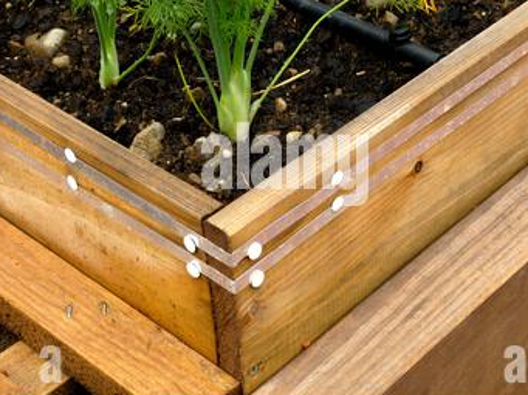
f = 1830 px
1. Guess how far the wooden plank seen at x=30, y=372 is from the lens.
Around 185 cm
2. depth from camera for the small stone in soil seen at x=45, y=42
Around 209 cm
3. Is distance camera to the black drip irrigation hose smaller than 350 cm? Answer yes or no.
Yes
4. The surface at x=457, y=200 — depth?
Around 194 cm
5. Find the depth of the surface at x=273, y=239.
Around 172 cm
